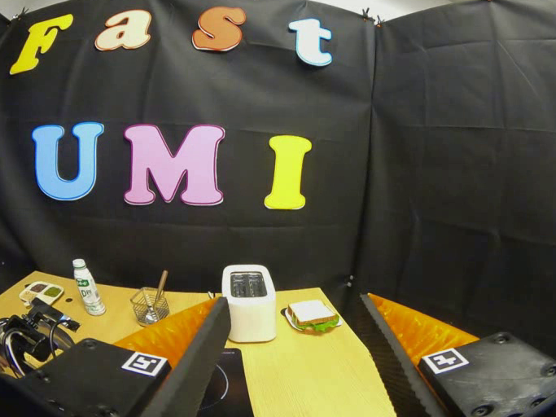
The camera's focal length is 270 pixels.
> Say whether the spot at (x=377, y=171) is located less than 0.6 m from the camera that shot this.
no
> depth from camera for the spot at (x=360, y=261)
111.5 cm
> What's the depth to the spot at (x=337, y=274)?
113.2 cm
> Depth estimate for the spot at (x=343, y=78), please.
101.4 cm
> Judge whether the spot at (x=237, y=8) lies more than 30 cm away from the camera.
yes
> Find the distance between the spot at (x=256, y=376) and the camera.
45.5 cm
